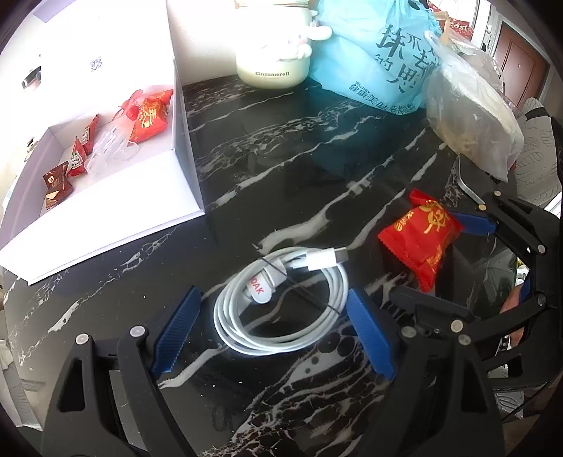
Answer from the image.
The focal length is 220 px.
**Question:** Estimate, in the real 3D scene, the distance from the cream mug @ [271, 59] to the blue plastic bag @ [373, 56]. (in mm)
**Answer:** 112mm.

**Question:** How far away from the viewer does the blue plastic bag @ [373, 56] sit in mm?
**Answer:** 158mm.

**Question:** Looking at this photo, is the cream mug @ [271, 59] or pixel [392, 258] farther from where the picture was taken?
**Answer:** The cream mug @ [271, 59].

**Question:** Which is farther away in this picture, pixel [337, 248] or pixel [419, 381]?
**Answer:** Pixel [337, 248].

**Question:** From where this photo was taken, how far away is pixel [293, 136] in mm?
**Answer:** 191mm.

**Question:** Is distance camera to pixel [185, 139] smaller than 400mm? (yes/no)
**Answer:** Yes.

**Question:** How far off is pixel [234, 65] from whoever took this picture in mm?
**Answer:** 253mm.

